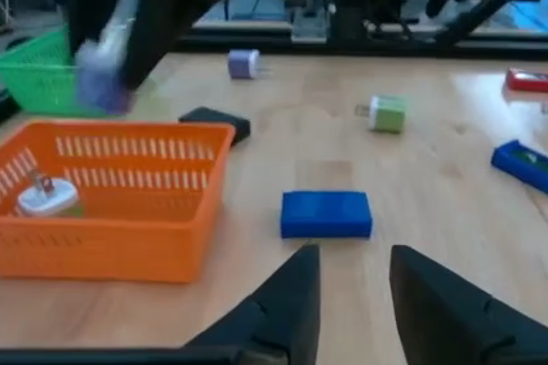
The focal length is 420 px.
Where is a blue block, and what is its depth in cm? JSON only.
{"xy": [321, 214], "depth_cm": 28.5}
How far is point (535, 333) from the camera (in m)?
0.062
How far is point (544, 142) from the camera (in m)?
0.405
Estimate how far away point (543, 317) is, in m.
0.239
